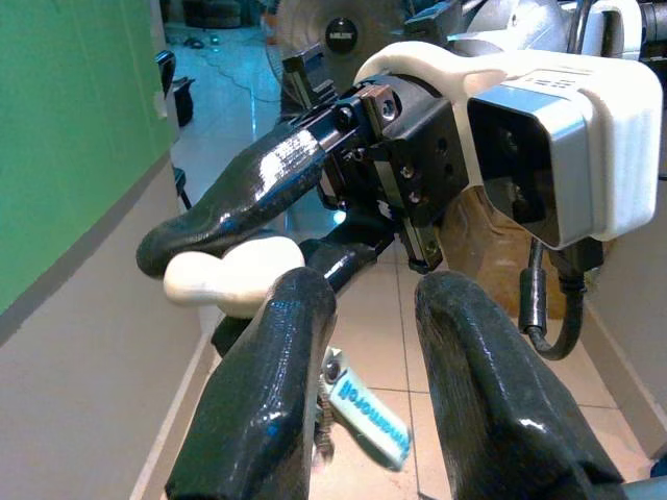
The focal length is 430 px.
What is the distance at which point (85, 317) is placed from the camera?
0.576m

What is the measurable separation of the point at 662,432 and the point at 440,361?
1.177 metres

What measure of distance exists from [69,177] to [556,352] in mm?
532

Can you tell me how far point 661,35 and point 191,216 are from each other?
208mm

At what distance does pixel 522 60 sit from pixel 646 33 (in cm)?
11.0

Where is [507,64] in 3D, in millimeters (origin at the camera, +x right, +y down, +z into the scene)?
(50, -53, 119)

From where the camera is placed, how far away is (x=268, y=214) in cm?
11.5

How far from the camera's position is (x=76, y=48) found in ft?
1.617

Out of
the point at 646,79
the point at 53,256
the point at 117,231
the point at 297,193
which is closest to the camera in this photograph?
the point at 646,79

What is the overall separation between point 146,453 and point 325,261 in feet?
2.763

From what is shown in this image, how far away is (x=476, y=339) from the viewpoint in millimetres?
71

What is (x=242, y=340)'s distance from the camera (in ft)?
0.254

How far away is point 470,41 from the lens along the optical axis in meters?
0.159

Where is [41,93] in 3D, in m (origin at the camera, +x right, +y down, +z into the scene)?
(-0.306, -0.166, 0.442)

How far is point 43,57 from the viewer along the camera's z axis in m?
0.443

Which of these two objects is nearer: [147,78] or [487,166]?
[487,166]

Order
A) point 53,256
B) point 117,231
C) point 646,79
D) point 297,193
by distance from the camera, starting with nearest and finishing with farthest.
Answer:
point 646,79
point 297,193
point 53,256
point 117,231

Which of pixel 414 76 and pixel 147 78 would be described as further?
pixel 147 78

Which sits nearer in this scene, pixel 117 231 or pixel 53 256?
pixel 53 256

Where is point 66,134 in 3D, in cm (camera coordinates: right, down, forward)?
(-30.7, -13.4, 48.5)

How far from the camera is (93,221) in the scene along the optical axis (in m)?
0.563

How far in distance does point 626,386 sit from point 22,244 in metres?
1.262

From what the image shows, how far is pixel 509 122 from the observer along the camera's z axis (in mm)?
104
